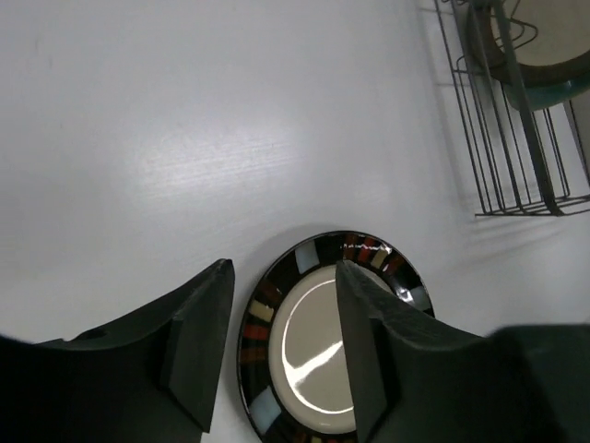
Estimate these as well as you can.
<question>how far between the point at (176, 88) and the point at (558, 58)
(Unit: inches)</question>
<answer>Around 17.9 in.</answer>
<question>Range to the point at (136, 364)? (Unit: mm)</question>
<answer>Around 62 mm.</answer>
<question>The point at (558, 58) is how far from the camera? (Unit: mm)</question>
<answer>Around 441 mm.</answer>
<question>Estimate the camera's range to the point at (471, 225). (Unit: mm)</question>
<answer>Around 471 mm.</answer>
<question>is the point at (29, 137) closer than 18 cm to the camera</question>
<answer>No.</answer>
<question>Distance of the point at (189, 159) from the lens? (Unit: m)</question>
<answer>Around 0.318 m.</answer>
